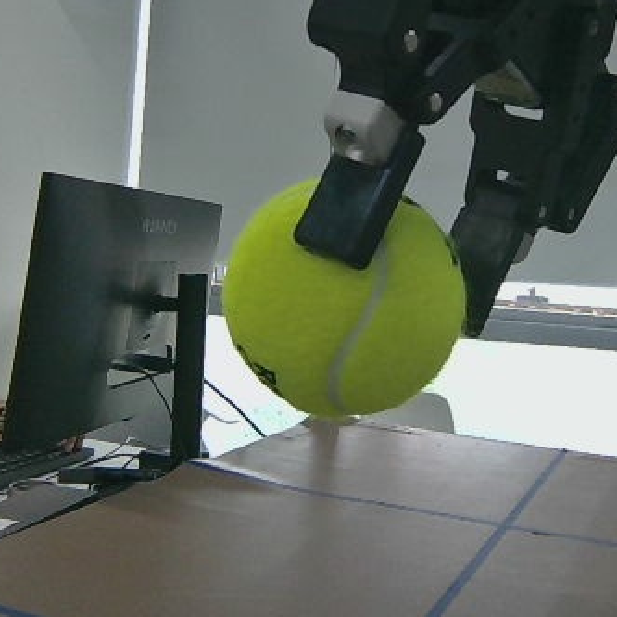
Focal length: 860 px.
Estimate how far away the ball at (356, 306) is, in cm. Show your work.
True size ≈ 6.6 cm
Edges: (224, 279), (460, 327)
Apparent size = √((460 - 224)² + (327 - 279)²) = 241 px
Distance = focal length · true size / apparent size = 860 · 6.6 / 241 = 23.6 cm
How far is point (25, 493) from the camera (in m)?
1.019
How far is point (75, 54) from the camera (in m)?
2.603
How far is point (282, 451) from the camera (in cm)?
115.8
